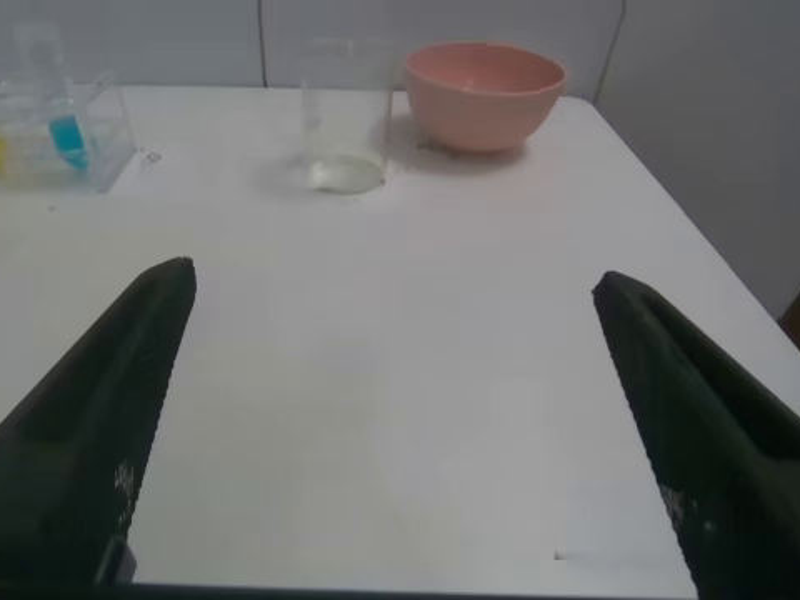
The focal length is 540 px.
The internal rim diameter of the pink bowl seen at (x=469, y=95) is 0.142 meters.
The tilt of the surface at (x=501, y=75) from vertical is 26°.
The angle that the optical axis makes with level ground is 40°.
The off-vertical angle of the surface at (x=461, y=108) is 19°.
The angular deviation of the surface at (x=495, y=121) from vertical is 20°.
